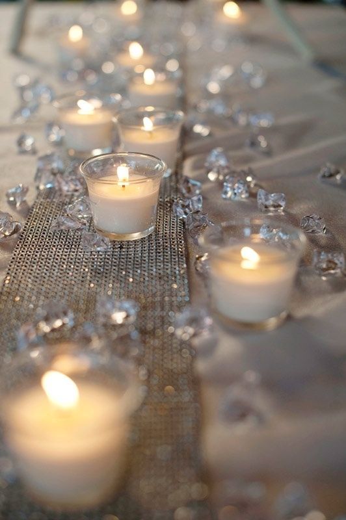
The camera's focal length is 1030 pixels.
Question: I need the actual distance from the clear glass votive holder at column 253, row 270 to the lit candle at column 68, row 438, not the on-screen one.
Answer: 16.3cm

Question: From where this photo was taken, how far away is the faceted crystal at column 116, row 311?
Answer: 60.4cm

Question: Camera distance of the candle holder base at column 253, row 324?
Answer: 59.6cm

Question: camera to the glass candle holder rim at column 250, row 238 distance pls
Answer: 63.7cm

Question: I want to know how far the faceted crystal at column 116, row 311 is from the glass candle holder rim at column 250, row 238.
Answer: 9.8cm

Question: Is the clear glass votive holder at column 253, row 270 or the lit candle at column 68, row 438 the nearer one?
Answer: the lit candle

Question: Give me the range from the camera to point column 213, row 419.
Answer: 53.2cm

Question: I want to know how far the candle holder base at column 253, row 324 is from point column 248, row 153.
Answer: 32.6cm

